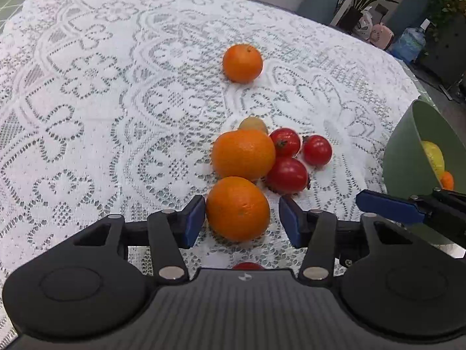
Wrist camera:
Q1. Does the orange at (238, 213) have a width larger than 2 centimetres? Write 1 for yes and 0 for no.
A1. 1

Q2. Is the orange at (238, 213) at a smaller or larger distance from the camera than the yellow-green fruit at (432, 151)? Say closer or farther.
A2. Closer

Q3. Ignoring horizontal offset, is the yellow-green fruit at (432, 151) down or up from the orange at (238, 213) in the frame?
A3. Up

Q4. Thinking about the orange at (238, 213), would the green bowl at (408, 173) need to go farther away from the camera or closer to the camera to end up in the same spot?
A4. Closer

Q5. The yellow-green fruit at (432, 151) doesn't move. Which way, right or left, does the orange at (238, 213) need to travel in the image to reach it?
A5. Right

